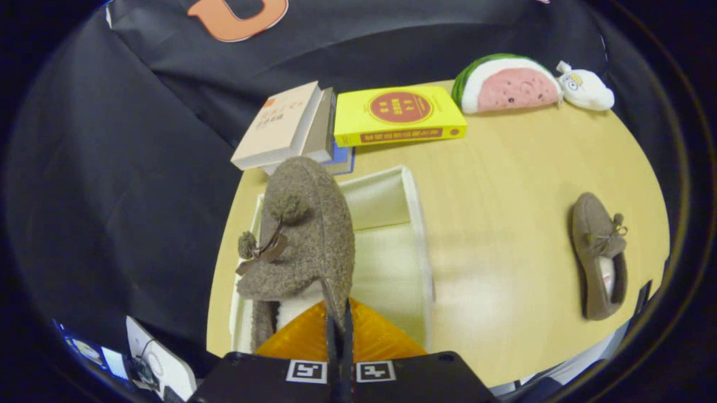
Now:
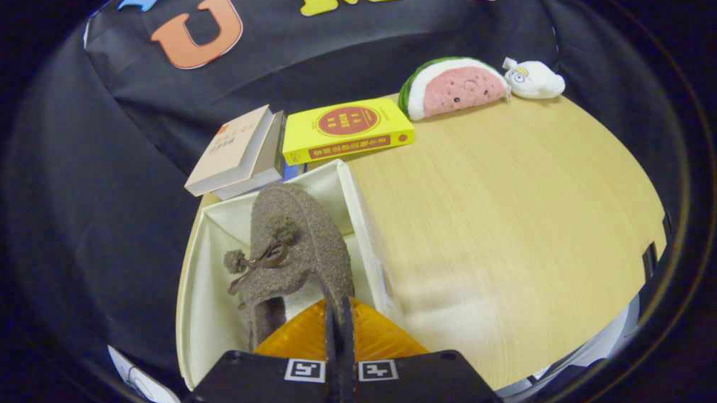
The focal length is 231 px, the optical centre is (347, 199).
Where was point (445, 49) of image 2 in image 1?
[500, 43]
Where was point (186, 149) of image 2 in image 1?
[231, 119]
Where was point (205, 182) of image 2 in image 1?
[252, 159]
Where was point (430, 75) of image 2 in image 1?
[488, 72]
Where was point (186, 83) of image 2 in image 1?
[228, 56]
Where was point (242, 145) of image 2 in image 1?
[292, 123]
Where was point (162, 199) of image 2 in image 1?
[205, 170]
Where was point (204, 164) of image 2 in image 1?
[251, 139]
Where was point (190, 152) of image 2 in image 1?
[235, 122]
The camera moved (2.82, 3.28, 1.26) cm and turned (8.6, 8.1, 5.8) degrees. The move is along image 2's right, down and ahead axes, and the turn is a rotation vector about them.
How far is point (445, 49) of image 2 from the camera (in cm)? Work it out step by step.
Match in image 1: (500, 43)
Lens distortion: too large to triangulate
Estimated depth ~ 56.2 cm
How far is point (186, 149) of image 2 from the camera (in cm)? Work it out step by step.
Match in image 1: (231, 119)
Lens distortion: too large to triangulate
Estimated depth ~ 75.2 cm
